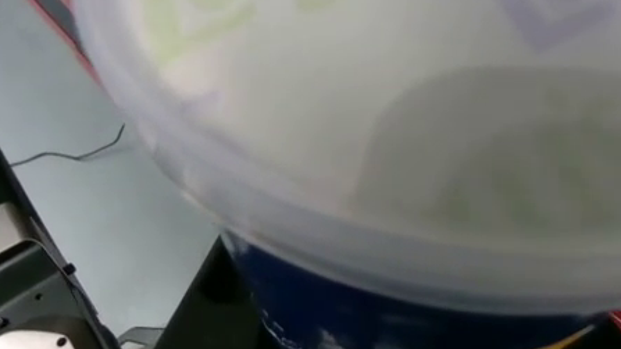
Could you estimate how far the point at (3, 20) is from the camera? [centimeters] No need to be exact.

171

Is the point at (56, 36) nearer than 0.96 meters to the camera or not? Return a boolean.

false

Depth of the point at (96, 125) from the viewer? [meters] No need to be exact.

1.45

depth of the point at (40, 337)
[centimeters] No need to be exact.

38

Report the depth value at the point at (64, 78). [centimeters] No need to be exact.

155

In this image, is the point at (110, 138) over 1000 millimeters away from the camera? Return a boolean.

true

